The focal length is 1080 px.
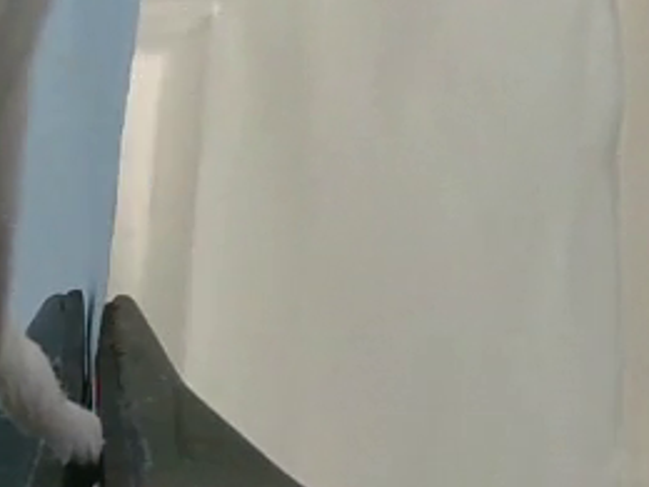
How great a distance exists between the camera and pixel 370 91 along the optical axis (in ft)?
1.139

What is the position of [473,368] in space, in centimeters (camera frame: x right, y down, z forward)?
(4.3, 3.8, 35.2)

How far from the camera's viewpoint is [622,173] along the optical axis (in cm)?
35.6

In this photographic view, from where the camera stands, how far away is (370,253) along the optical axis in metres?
0.349

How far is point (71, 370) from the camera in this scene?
112mm

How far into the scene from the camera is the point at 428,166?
35.2cm

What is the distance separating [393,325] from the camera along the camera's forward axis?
1.147ft

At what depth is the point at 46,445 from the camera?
90mm

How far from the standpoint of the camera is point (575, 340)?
356mm

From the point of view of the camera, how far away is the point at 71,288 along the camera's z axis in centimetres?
13.2
